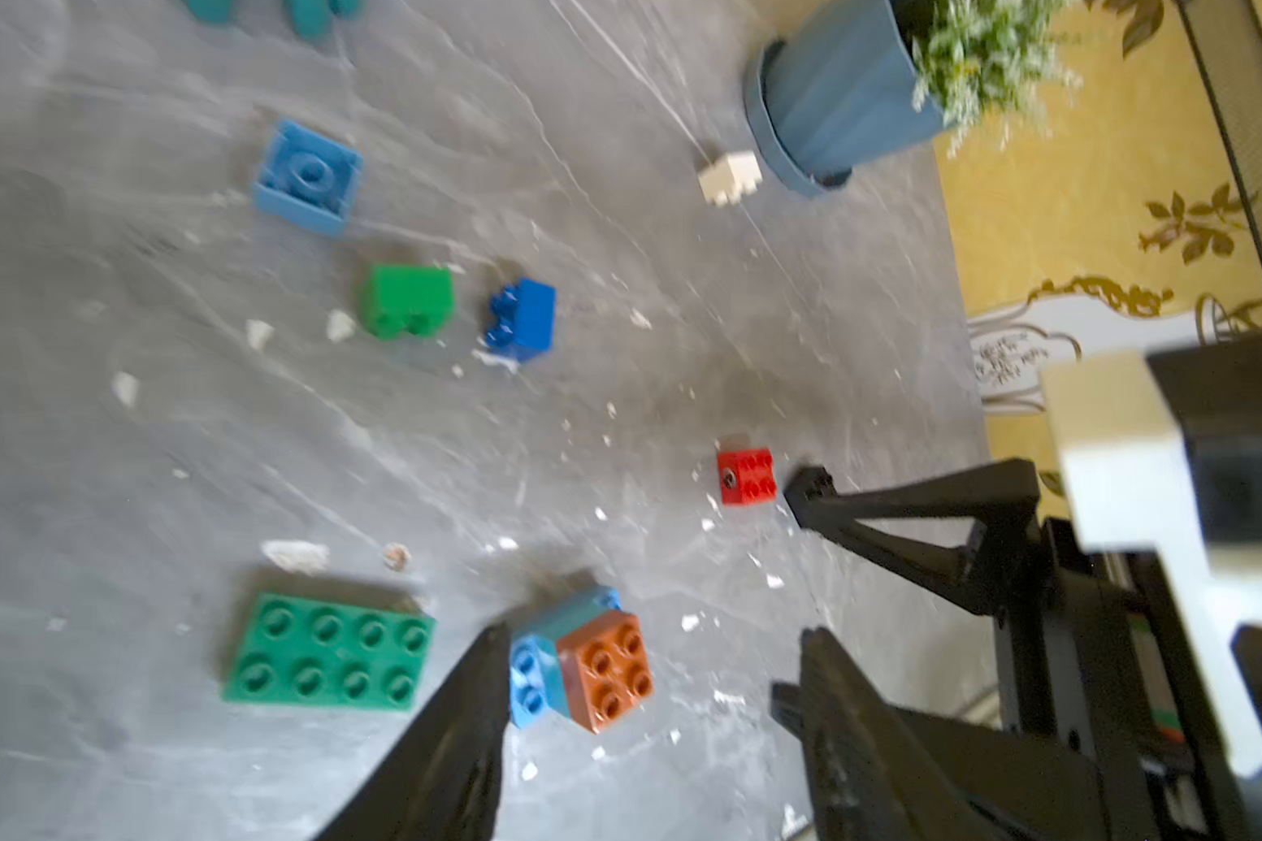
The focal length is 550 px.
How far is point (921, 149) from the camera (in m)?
0.67
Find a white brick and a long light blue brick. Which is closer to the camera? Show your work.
White brick: at (730, 179), depth: about 38.6 cm
Long light blue brick: at (533, 676), depth: about 24.0 cm
Comparison: 24.0 < 38.6
Answer: long light blue brick
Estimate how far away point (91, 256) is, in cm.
19.5
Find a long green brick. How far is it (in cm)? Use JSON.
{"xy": [331, 656], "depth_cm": 19.8}
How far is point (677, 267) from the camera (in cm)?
37.4
